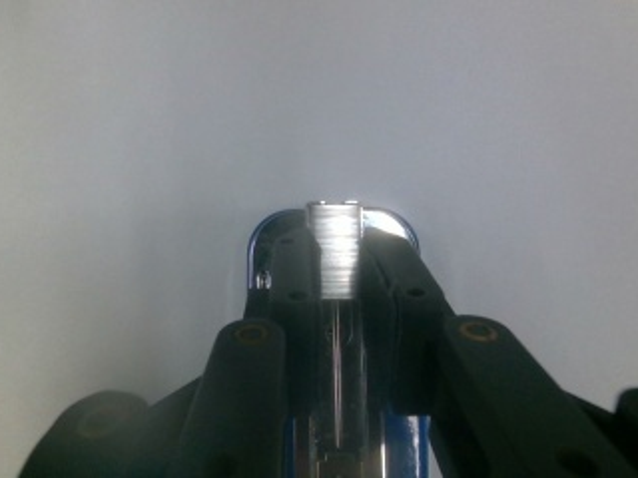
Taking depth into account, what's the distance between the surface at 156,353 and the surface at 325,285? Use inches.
3.3 in

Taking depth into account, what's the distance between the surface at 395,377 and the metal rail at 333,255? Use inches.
1.2 in

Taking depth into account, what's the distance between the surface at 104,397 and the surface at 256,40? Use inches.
6.0 in

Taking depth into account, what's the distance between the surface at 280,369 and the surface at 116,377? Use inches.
4.4 in

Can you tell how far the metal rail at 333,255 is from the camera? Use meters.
0.099 m

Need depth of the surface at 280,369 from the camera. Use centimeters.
6.1 cm

